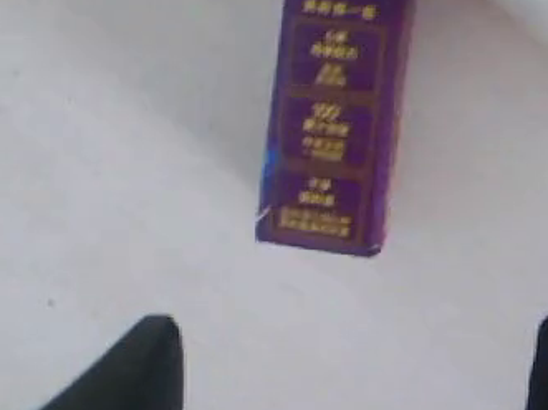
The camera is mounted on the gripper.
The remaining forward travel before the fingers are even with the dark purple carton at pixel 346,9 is 4.2 inches.
